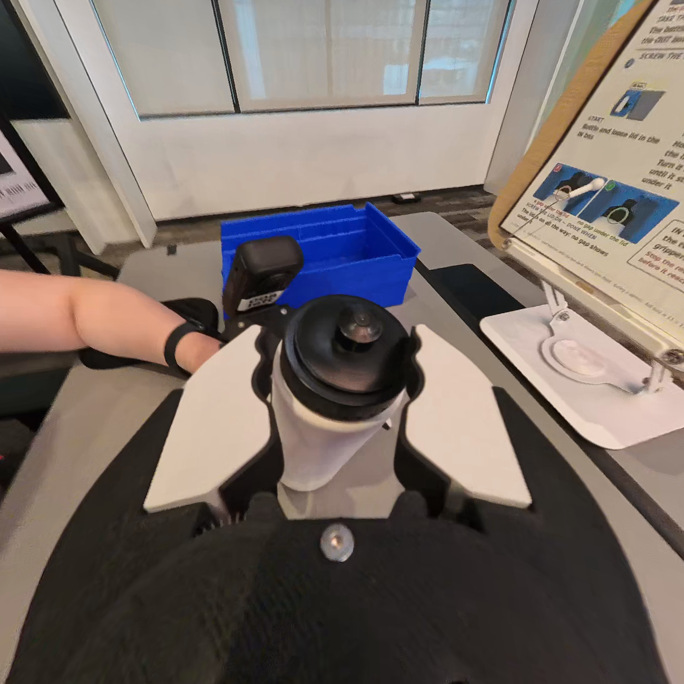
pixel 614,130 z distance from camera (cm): 27.0
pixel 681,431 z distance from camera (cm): 32.0
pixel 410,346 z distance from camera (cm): 12.1
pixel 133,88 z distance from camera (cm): 201.3
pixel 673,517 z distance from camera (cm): 26.1
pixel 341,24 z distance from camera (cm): 211.5
